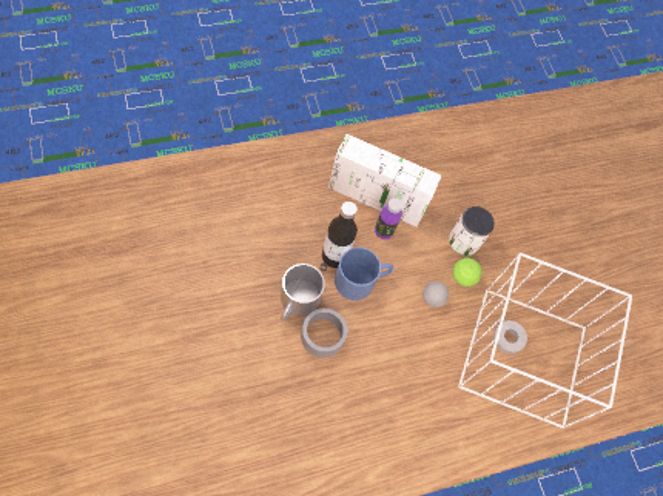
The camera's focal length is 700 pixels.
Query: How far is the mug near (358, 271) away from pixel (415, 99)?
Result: 1.41 metres
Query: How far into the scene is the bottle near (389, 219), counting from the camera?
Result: 1.52 metres
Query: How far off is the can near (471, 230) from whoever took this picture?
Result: 1.51 metres
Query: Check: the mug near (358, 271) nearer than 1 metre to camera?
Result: no
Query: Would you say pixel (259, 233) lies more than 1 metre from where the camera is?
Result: yes
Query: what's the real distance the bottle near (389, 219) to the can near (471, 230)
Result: 0.18 metres
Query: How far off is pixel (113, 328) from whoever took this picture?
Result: 1.45 metres
